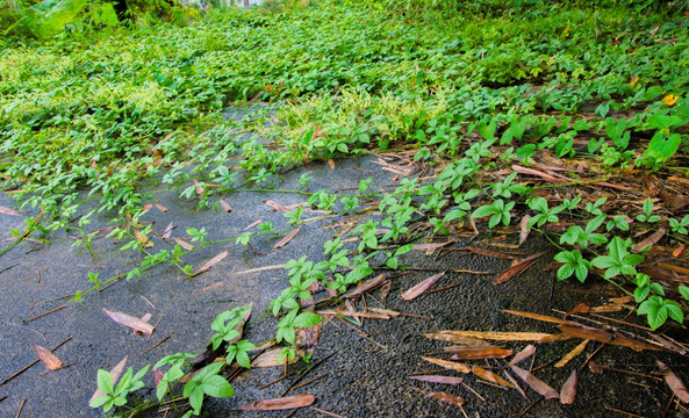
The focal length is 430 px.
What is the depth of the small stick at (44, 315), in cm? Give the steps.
Endpoints: (22, 322), (67, 305)
Real span ≈ 8.2 cm
Span in pixels = √((67 − 22)² + (322 − 305)²) = 48 px
Depth = focal length × real span ÷ span in pixels = 430 × 8.2 ÷ 48 = 73.5 cm
